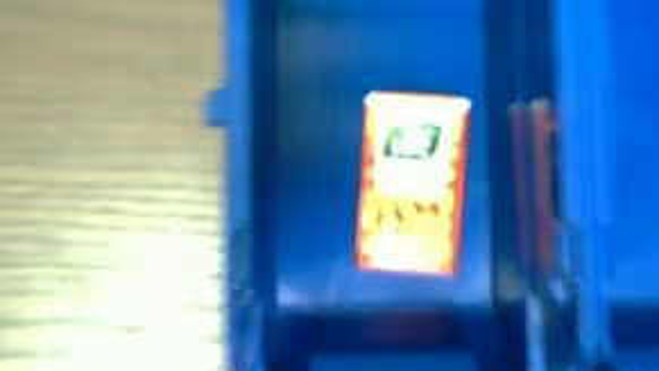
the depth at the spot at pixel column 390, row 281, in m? Roughly 0.285m.
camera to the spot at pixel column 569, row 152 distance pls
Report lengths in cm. 21.0cm or so.
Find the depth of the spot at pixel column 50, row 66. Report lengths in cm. 29.3cm.
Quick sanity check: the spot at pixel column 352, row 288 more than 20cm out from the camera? yes
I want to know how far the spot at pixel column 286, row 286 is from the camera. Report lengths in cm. The spot at pixel column 286, row 286 sits about 28.4cm away.
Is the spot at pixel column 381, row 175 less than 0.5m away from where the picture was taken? yes
